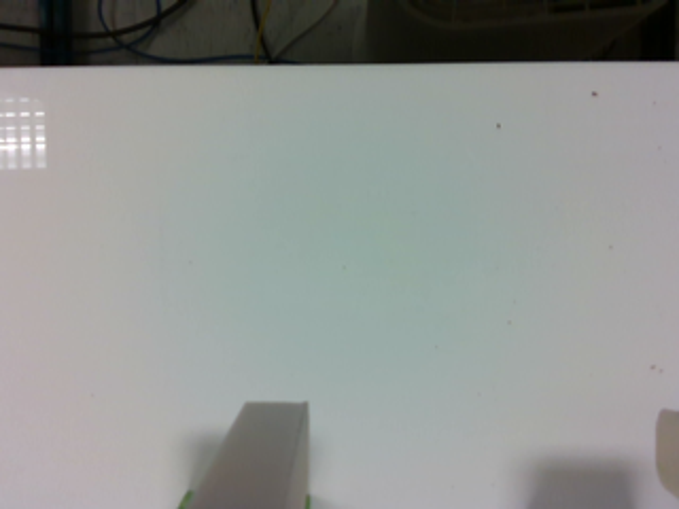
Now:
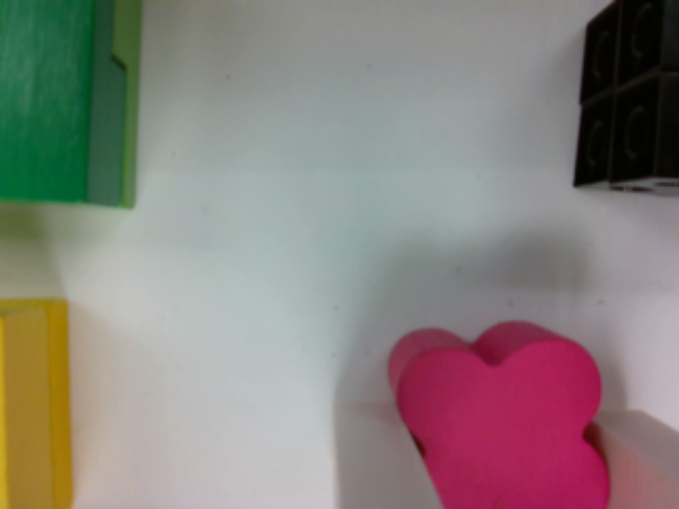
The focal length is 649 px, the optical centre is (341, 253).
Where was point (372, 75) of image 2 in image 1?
out of view
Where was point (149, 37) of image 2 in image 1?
out of view
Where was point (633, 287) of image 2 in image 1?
out of view
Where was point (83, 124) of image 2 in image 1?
out of view
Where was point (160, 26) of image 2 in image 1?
out of view
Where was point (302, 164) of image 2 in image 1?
out of view
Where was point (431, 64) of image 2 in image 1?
out of view
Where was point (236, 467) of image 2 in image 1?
out of view
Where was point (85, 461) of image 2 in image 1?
out of view
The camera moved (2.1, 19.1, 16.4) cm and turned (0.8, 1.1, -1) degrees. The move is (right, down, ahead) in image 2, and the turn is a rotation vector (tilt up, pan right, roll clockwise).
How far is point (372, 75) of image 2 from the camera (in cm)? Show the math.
Same point in image 1: out of view, so can't triangulate
Depth by eye ≈ 15.2 cm
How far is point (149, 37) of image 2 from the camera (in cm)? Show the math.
Same point in image 1: out of view, so can't triangulate
Depth by eye ≈ 15.0 cm
